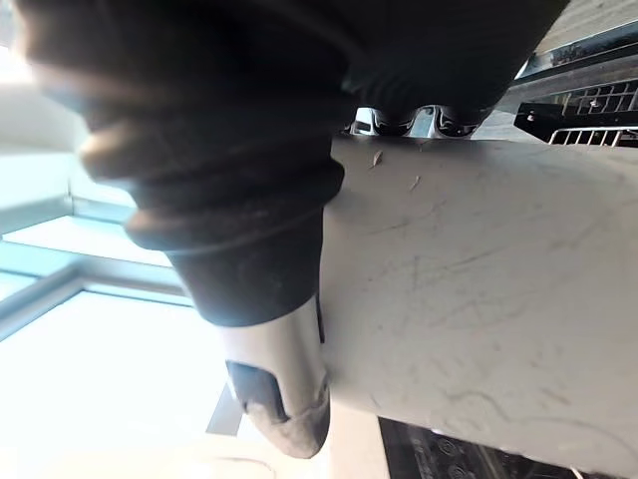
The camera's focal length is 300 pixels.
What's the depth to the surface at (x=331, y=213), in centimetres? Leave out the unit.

7.9

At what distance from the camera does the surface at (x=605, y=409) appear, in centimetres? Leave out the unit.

6.5

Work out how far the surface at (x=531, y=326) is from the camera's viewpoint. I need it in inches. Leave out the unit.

2.6

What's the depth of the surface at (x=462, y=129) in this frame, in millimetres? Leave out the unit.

106

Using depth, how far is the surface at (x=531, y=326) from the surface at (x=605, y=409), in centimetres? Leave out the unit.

2.4

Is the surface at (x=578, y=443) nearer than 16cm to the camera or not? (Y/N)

Y

